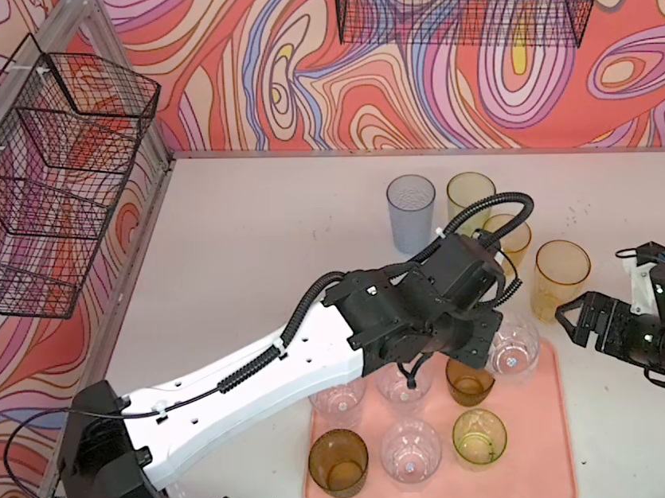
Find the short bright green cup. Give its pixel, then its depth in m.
(479, 437), 0.850 m
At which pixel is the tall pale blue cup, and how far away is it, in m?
(410, 197), 1.044 m
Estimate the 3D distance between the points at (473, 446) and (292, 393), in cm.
46.1
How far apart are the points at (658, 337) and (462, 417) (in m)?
0.296
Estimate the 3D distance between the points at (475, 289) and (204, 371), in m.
0.249
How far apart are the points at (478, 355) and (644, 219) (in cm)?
63.0
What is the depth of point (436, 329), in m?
0.568
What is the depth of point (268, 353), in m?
0.457
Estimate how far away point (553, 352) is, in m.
0.935
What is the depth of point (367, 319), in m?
0.494
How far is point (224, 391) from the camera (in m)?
0.435
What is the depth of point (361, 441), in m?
0.763
